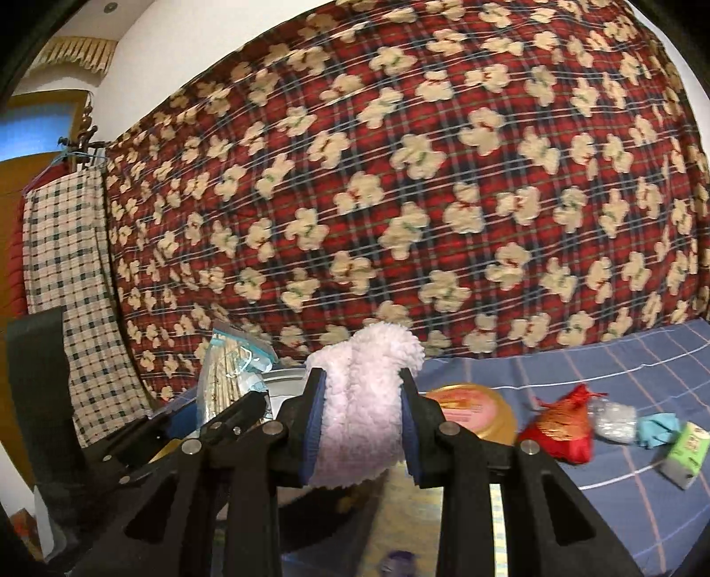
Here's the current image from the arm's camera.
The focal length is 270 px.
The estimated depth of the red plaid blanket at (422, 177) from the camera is 35cm.
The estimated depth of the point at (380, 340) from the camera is 13cm.
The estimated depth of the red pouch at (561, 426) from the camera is 19cm.
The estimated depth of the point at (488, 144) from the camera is 31cm.
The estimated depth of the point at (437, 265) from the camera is 40cm.
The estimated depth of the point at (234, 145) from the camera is 44cm.
